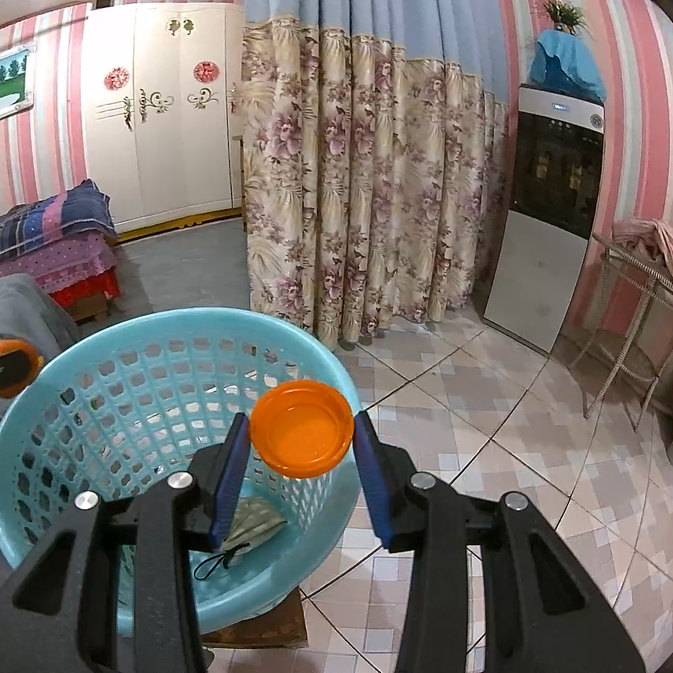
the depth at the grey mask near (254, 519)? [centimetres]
around 31.2 centimetres
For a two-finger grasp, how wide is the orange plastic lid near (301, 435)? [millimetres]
around 40 millimetres
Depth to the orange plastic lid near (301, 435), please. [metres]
around 0.120 metres
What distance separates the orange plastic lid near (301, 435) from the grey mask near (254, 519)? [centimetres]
around 25.7 centimetres
